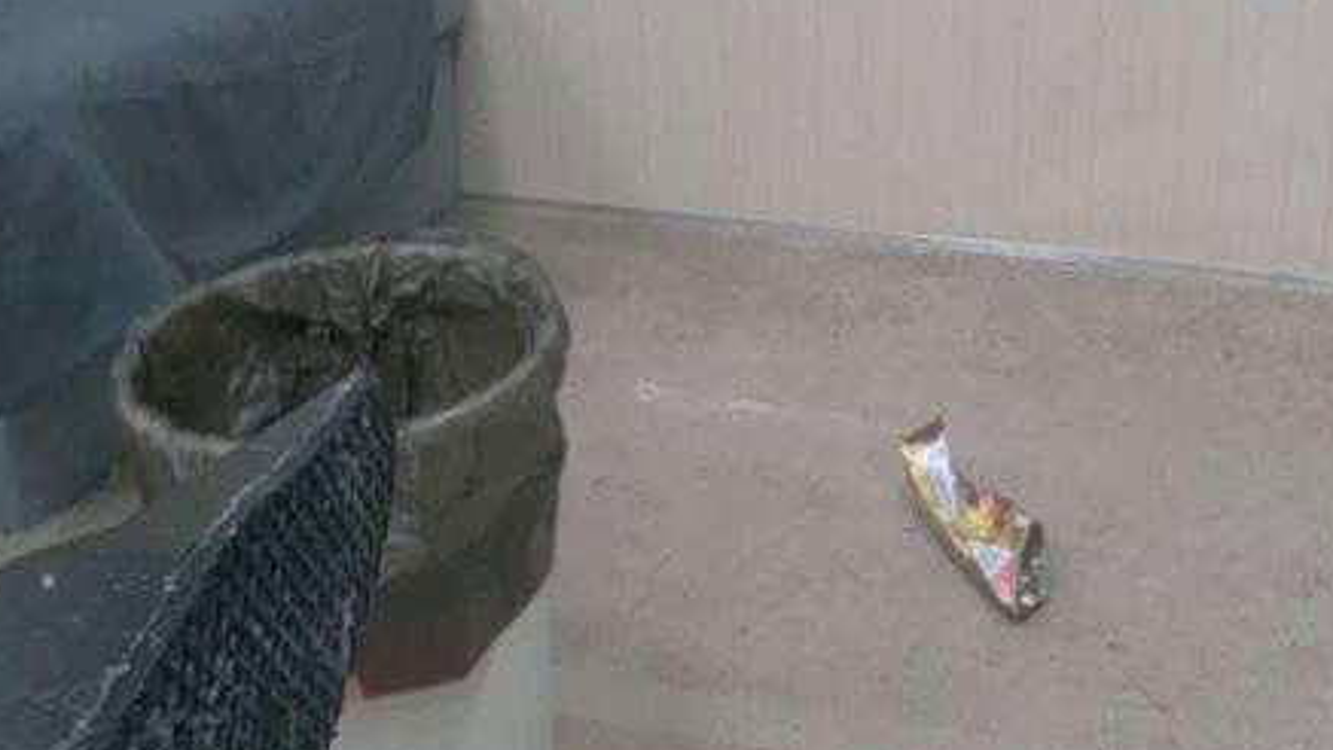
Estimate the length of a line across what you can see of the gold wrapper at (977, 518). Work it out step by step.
True span ≈ 18.0 cm
Edges: (903, 437), (1044, 593)
Apparent span = √((1044 − 903)² + (593 − 437)²) = 210 px
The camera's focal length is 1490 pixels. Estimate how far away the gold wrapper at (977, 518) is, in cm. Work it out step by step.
Depth = focal length × true span ÷ apparent span = 1490 × 18.0 ÷ 210 = 127.7 cm
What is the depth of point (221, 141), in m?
1.352
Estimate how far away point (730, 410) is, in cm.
141.8
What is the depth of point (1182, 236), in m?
1.751
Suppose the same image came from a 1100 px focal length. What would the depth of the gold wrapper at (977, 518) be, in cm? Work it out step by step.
Depth = focal length × true span ÷ apparent span = 1100 × 18.0 ÷ 210 = 94.3 cm
